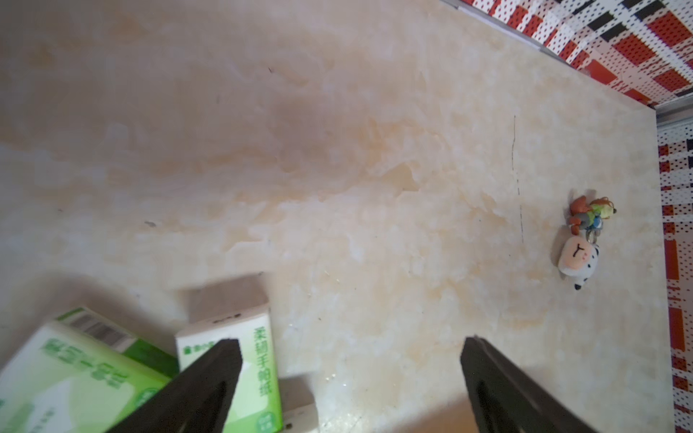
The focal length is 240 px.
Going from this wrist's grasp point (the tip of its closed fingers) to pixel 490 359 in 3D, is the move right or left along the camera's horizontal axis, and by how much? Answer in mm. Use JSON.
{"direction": "right", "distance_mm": 45}

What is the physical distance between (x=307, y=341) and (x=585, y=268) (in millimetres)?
329

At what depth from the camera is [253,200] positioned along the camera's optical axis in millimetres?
185

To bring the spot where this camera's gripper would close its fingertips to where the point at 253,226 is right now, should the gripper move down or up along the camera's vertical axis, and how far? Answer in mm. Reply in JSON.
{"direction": "up", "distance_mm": 42}

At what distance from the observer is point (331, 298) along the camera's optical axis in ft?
0.655

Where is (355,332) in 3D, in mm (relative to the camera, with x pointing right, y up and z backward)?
(5, -94, -205)

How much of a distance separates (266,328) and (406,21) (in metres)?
0.296

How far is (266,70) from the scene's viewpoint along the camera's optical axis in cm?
19.6

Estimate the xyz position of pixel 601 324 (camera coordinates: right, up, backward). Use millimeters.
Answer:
(342, -140, -329)

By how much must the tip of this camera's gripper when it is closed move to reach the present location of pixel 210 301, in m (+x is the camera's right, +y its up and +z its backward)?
(-0.097, -0.007, -0.074)

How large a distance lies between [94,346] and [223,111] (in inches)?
6.00

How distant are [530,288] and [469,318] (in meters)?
0.098

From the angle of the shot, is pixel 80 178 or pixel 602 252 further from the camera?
pixel 602 252

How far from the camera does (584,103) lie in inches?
14.12

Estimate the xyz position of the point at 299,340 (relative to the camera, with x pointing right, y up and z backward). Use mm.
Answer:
(-39, -92, -188)

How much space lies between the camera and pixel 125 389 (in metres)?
0.128

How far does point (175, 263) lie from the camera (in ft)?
0.538

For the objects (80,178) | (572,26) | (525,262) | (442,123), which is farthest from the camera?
(572,26)

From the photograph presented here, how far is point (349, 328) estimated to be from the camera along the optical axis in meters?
0.203

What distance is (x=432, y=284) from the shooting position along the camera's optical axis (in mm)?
236

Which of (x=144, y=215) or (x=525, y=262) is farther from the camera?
(x=525, y=262)

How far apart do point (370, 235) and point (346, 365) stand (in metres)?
0.103

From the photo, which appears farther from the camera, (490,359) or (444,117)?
(444,117)

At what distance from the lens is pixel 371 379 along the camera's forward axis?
207 mm

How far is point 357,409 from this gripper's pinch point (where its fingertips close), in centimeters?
14.6

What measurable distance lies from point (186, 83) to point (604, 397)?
0.573 meters

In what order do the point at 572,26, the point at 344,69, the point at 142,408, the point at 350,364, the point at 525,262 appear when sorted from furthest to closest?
the point at 572,26 > the point at 525,262 > the point at 344,69 > the point at 350,364 > the point at 142,408
